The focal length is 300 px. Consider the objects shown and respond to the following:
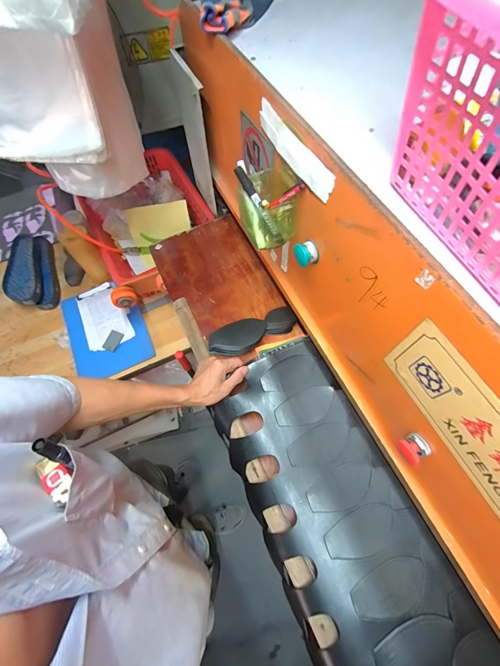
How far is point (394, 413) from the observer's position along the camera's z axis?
0.56m

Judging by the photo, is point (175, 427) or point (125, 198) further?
point (175, 427)

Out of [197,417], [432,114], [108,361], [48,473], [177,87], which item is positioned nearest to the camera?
[432,114]

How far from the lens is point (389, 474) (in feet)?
1.66

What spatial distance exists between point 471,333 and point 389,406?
36.1 cm

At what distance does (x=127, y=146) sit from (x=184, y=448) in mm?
1269

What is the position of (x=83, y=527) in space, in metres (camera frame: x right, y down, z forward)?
(-0.164, 0.193, 0.292)

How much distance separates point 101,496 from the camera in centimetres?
33.3

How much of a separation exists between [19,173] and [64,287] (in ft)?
6.01

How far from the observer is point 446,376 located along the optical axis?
312mm

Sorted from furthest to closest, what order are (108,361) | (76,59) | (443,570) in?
1. (108,361)
2. (443,570)
3. (76,59)

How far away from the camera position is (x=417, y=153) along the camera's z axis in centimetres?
27.7

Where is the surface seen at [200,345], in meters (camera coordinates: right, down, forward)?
(-0.110, 0.029, 0.654)

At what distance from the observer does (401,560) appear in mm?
460

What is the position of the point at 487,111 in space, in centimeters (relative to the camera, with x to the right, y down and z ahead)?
(16.0, -15.0, 20.0)

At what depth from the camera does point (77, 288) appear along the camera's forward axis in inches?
39.62

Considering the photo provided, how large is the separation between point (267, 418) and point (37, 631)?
40.4cm

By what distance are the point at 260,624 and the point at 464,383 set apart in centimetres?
139.1

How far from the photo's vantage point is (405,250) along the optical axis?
29.2 cm

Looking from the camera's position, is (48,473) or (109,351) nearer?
(48,473)

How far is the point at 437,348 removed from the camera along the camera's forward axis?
0.31m

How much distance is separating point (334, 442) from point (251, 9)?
762 millimetres
